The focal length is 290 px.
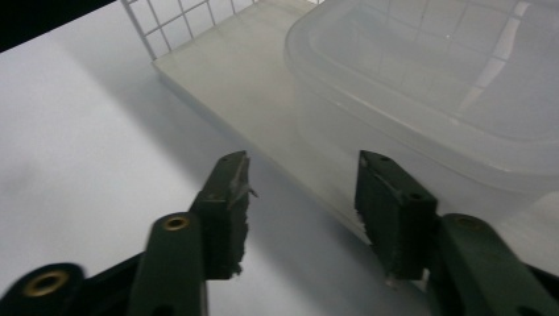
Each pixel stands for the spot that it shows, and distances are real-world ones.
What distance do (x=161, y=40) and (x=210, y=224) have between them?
0.886 feet

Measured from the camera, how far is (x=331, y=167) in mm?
170

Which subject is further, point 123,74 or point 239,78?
point 123,74

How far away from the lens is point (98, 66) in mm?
274

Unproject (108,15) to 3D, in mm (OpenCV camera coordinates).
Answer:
(-196, -165, 328)

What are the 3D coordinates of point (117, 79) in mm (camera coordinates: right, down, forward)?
(-147, -71, 260)

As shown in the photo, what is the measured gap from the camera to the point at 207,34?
0.266 meters

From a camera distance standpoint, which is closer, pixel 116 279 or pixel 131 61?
pixel 116 279

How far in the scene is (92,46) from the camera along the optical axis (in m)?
0.294

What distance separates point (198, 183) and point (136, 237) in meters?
0.048

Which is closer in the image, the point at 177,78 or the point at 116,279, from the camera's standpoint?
the point at 116,279

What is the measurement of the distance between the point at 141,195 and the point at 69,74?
0.172 m

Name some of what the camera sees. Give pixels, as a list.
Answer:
- clear plastic container (422, 84)

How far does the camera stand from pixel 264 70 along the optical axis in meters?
0.228

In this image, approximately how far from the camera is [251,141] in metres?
0.185

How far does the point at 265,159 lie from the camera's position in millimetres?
195

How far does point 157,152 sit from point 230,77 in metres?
0.079

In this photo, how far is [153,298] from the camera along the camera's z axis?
0.165ft
